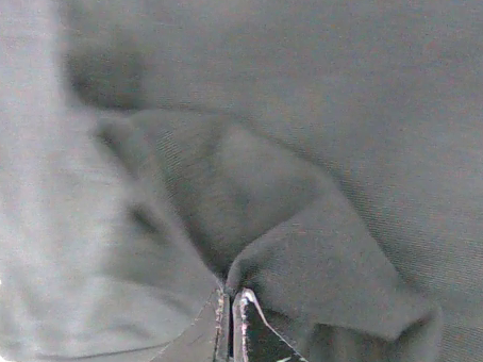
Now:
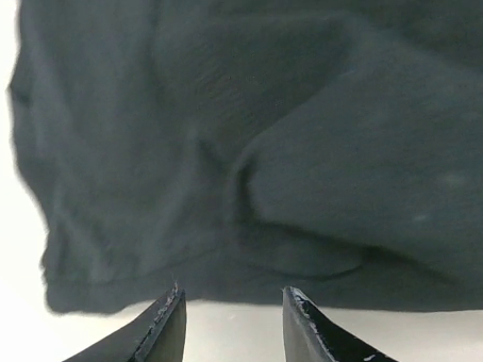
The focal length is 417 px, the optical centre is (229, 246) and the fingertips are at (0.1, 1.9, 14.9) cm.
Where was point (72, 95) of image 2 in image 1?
[4, 175]
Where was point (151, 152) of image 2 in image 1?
[71, 248]
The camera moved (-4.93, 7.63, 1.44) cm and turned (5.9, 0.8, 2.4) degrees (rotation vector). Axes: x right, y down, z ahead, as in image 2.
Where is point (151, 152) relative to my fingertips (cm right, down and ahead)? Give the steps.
Same point in image 1: (71, 248)
Lens distortion: small
Without the rotation = (71, 248) rotated by (-5.9, -0.8, -2.4) degrees = (64, 298)
Parallax in y = 298 − 152 = 146 px
Pixels from centre = 298 − 246 = 52 px
Depth = (focal length × move down − pixels from centre × move ahead) ÷ parallax = (417 × 7.63 − 52 × 1.44) ÷ 146 = (3181.71 − 74.88) ÷ 146 = 3106.83 ÷ 146 = 21.3 cm
Right of the camera = (x − centre x) × depth ÷ focal length = (151 − 229) × 21.3 ÷ 417 = -4.0 cm
Down from the camera = (y − centre y) × depth ÷ focal length = (152 − 246) × 21.3 ÷ 417 = -4.8 cm
From the fingertips = (right, down, depth) − fingertips = (-4.0, -4.8, 21.3) − (0.1, 1.9, 14.9) = (-4.1, -6.7, 6.4) cm
Would closing now pinch that exact spot? no
